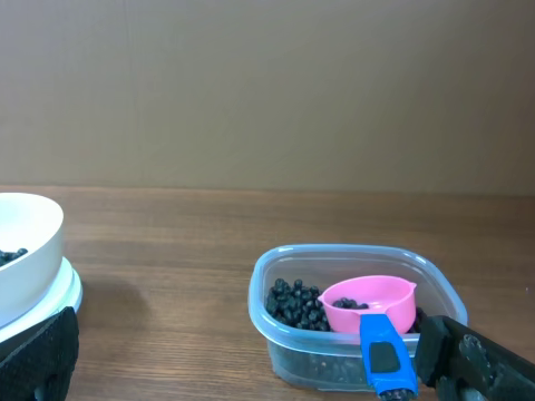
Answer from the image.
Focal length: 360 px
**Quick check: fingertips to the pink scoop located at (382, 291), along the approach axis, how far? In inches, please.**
7.4

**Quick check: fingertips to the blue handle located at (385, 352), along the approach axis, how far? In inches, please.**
3.1

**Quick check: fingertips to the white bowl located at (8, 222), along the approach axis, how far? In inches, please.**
10.1

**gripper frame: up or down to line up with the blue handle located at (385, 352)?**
down

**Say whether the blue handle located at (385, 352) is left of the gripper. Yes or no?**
no

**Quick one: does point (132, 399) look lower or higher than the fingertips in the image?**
lower

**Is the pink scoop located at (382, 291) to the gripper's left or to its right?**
right

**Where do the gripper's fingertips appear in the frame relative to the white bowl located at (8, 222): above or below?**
below

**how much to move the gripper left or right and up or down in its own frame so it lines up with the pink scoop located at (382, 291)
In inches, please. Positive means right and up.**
4.5, -5.4

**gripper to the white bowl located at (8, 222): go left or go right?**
left

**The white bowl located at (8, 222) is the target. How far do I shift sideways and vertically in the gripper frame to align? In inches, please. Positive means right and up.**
-10.1, -4.1

